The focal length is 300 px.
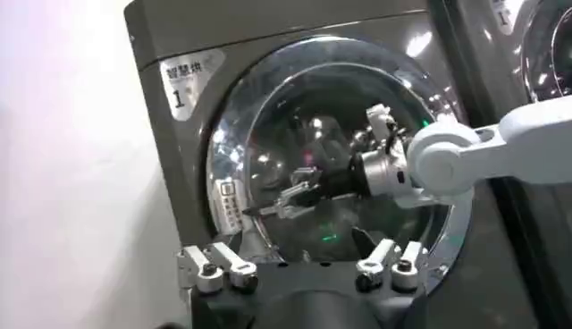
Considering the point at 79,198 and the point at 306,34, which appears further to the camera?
the point at 79,198

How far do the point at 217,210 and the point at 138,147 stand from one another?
1045 mm

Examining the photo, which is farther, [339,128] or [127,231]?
[127,231]

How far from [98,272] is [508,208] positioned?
148.8 cm

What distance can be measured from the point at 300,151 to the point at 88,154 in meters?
1.177

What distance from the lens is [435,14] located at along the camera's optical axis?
0.706 metres

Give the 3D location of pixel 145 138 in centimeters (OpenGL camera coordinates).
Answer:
(-66.4, 14.2, -138.0)

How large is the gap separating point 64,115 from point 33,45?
36.2 cm

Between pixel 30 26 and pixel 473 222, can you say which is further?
pixel 30 26

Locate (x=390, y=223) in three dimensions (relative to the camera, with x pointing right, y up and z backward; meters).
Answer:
(0.206, -0.109, -0.588)

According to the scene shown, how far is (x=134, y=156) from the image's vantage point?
4.459 feet

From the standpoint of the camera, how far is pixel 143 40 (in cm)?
55.5

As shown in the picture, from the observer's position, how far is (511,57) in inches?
27.29

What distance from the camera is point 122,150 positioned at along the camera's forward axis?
1353 mm

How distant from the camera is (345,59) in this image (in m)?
0.581

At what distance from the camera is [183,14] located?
55.9cm

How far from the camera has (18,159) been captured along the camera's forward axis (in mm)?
1266

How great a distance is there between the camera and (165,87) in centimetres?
54.3

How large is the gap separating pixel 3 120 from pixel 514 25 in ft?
6.142

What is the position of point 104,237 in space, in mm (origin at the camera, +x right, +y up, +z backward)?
(-802, -303, -1285)

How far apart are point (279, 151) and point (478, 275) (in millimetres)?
511
